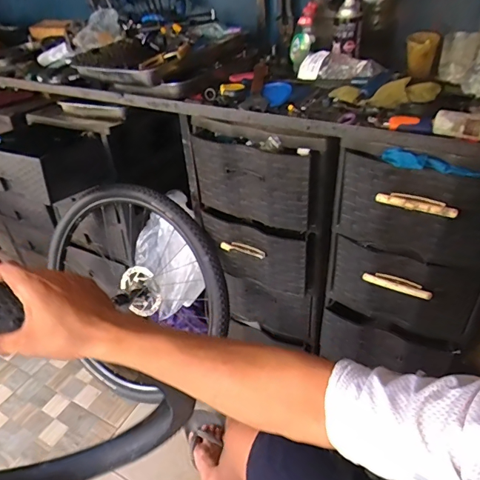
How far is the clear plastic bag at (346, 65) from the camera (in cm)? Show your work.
Edges: (298, 70), (384, 68)
True size ≈ 19.3 cm
Size in the image = √((384 − 298)² + (70 − 68)²) = 86 px
Focal length ≈ 410 px
Distance = focal length × true size ÷ size in the image = 410 × 19.3 ÷ 86 = 92.0 cm
